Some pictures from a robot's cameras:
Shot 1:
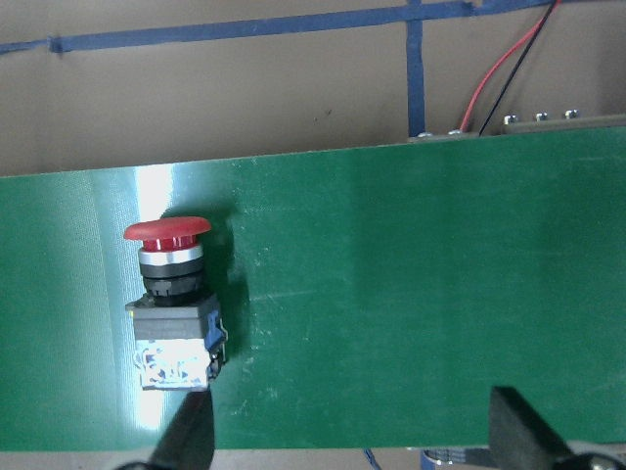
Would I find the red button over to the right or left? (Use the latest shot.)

Left.

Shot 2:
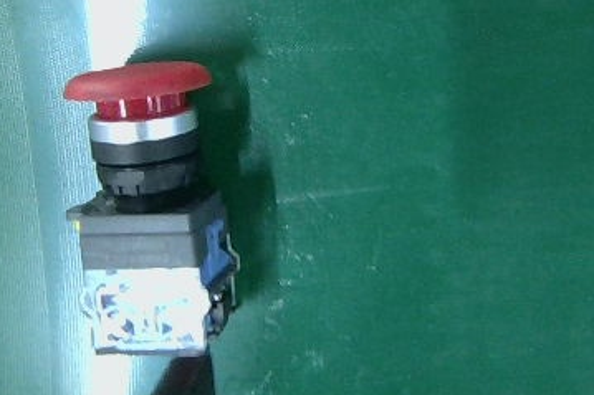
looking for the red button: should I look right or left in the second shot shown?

Left.

